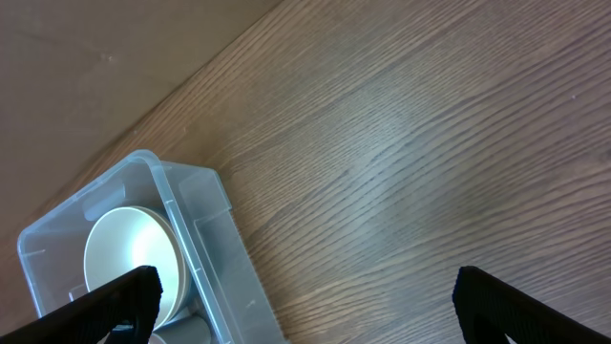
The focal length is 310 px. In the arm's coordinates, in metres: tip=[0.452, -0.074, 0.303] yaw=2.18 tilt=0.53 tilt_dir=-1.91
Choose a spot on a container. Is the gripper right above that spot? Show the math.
Container: at (145, 182)
Where the gripper would land: (384, 197)
Gap right in the image ≈ -0.292 m
Gap up in the image ≈ 0.017 m
Image right, in the arm's axes = (cos(yaw), sin(yaw)) = (cos(2.18), sin(2.18)) = (-0.572, 0.820)
Image up, in the arm's axes = (-sin(yaw), cos(yaw)) = (-0.820, -0.572)
Move = gap right * image right + gap up * image up = -0.292 * (-0.572, 0.820) + 0.017 * (-0.820, -0.572) = (0.153, -0.249) m
New position = tip + move = (0.452, -0.074) + (0.153, -0.249) = (0.605, -0.323) m
Length of the move = sqrt(0.153^2 + (-0.249)^2) = 0.292 m
Lined up (within 0.02 m)? 0.292 >= 0.02, so no
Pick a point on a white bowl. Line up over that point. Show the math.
White bowl: at (132, 242)
Where the gripper would land: (384, 197)
Gap right in the image ≈ -0.346 m
Gap up in the image ≈ -0.072 m
Image right, in the arm's axes = (cos(yaw), sin(yaw)) = (cos(2.18), sin(2.18)) = (-0.572, 0.820)
Image up, in the arm's axes = (-sin(yaw), cos(yaw)) = (-0.820, -0.572)
Move = gap right * image right + gap up * image up = -0.346 * (-0.572, 0.820) + (-0.072) * (-0.820, -0.572) = (0.257, -0.243) m
New position = tip + move = (0.452, -0.074) + (0.257, -0.243) = (0.709, -0.317) m
Length of the move = sqrt(0.257^2 + (-0.243)^2) = 0.354 m
Already lined up (within 0.02 m)? 0.354 >= 0.02, so no
